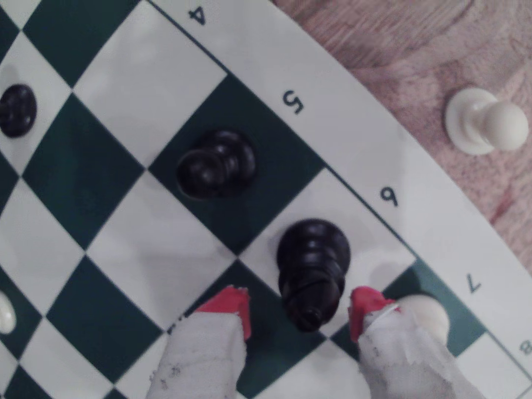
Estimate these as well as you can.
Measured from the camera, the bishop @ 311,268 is 11 cm away.
